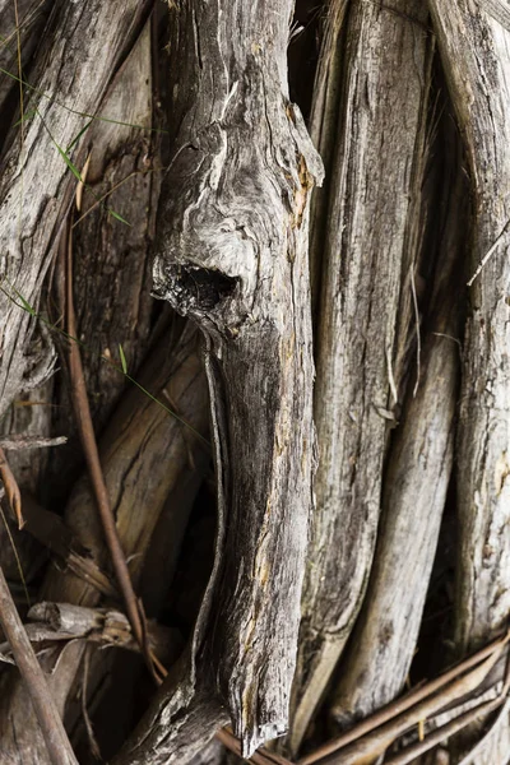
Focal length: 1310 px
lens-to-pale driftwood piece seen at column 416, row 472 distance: 122.9 cm
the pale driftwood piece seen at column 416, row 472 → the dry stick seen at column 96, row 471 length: 30.1 cm
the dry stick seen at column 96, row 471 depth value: 122.4 cm
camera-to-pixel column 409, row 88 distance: 116.8 cm
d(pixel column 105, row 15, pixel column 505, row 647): 69.5 cm
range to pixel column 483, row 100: 113.0 cm
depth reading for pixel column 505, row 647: 125.9 cm
